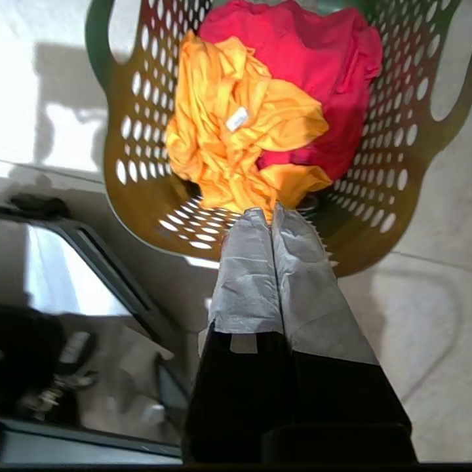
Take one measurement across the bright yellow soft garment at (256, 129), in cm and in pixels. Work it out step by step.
True size: about 16.2 cm
Endpoints: (174, 115), (313, 139)
Size in the image = sqrt((313 - 174)^2 + (139 - 115)^2) = 141 px
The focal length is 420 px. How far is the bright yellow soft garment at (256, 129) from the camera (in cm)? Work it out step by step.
Distance from the camera = focal length * true size / size in the image = 420 * 16.2 / 141 = 48.3 cm
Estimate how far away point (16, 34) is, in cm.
64.4
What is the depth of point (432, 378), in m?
0.671
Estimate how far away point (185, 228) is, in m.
0.423
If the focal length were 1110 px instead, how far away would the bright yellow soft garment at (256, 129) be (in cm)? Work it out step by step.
Distance from the camera = focal length * true size / size in the image = 1110 * 16.2 / 141 = 127.5 cm
